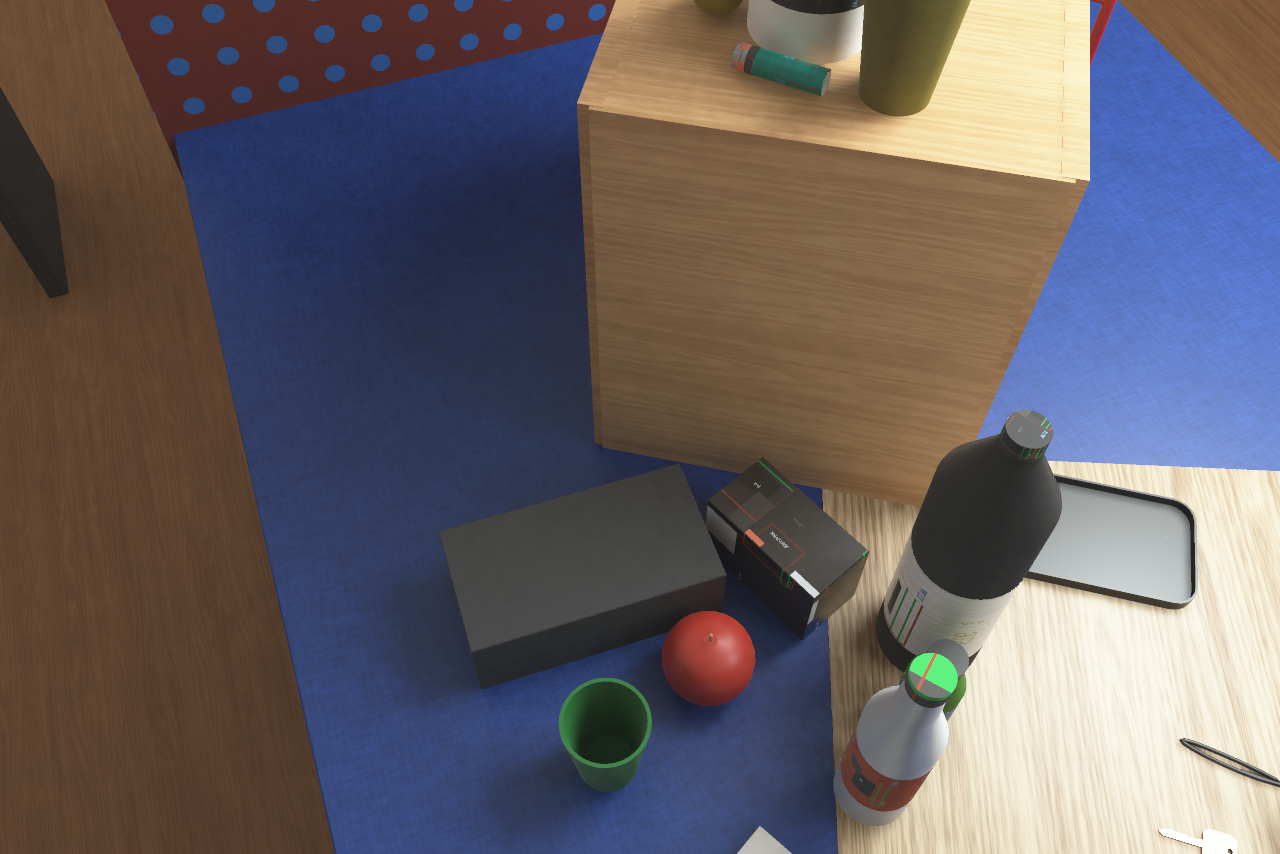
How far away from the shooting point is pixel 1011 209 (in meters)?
0.751

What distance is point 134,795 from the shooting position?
1.676 metres

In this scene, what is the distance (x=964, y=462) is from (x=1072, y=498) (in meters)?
0.338

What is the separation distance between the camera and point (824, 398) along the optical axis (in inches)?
37.70

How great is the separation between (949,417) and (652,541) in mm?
264

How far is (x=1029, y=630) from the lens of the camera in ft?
3.248

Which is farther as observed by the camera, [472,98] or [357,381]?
[472,98]

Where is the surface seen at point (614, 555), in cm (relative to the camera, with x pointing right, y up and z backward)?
(-2.1, -10.5, -94.3)

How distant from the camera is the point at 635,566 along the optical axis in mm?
938

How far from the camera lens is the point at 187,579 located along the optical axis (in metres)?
1.874

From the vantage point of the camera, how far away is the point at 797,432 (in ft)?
3.299

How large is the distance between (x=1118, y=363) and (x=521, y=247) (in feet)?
2.061

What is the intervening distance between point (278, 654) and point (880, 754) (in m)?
1.258

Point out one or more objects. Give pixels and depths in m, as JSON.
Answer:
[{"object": "tray", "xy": [1121, 545], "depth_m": 1.034}, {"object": "cup", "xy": [605, 731], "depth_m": 0.929}]

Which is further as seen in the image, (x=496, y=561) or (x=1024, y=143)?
(x=496, y=561)

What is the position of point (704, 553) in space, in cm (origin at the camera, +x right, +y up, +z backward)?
(5.3, -10.4, -94.4)

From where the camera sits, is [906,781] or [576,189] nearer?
[906,781]

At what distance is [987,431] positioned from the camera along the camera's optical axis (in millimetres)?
1109
